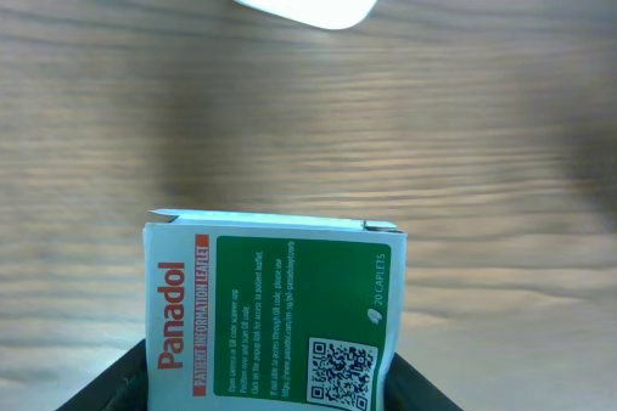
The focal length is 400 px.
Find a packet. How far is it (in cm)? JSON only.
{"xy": [274, 287], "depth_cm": 7.3}
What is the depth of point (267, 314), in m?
0.074
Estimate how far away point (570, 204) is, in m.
0.288
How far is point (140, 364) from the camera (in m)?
0.080
